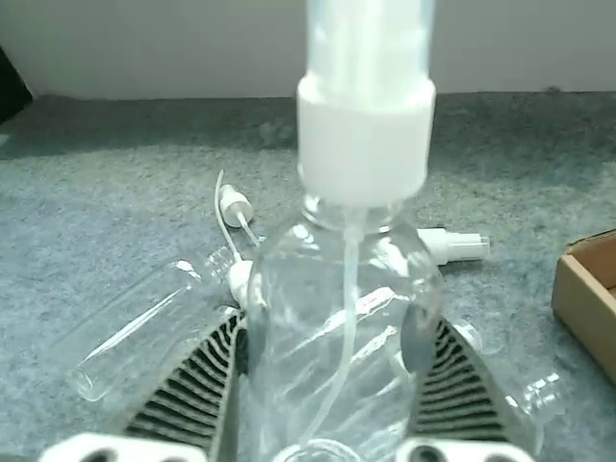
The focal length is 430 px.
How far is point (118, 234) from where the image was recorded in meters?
0.36

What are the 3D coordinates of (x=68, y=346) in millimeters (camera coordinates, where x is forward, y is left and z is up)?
(279, 160, -74)

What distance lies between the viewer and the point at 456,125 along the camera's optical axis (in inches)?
14.61

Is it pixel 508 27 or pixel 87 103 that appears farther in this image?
pixel 87 103

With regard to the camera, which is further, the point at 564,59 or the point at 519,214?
the point at 564,59

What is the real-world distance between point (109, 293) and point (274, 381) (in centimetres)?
26.0

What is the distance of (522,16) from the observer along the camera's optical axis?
35.0 centimetres

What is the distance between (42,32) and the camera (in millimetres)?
556

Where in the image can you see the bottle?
(343,299)

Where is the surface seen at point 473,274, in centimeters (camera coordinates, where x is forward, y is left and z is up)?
(25.6, -9.1, -2.5)

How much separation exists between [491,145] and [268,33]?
0.825 ft

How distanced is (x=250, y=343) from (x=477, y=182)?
25.9 cm

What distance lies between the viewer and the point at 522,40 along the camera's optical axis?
36.1 cm

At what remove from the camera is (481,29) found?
14.45 inches

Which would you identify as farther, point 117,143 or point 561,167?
point 117,143

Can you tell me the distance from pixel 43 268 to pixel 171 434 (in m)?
0.33

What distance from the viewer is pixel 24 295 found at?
32.6 cm

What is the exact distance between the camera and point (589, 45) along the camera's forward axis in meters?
0.34
